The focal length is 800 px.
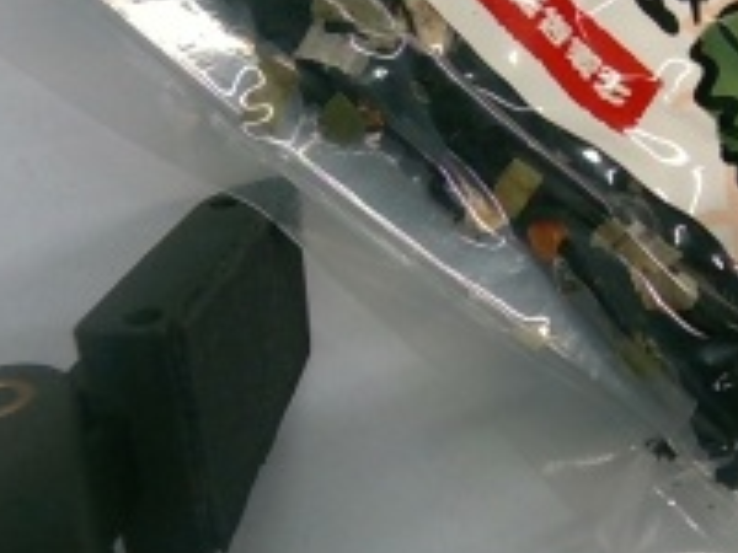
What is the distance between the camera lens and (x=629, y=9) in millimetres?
113

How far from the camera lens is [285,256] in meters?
0.093

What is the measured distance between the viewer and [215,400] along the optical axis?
0.248 feet

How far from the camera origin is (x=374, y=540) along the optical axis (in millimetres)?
100

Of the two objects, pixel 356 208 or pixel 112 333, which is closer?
pixel 112 333

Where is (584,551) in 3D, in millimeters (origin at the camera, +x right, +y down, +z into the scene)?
(29, 37, 104)

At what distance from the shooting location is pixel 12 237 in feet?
0.331

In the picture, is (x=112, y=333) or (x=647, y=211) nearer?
(x=112, y=333)

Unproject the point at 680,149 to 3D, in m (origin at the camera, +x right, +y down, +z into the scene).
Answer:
(0.044, -0.018, 0.107)

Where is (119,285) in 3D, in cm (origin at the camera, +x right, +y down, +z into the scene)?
(-2.2, 0.1, 7.7)

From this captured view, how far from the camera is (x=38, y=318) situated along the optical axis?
99 mm

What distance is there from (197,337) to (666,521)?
72 millimetres

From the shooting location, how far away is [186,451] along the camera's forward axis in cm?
7.2

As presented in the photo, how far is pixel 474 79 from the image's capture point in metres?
0.103

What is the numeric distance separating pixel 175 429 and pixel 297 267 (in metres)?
0.029

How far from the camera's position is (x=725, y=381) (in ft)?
0.319

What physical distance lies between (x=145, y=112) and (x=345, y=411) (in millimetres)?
46

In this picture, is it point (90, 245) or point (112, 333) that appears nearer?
point (112, 333)

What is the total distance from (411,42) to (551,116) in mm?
21

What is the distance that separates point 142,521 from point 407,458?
0.124 ft

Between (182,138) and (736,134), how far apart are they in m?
0.077
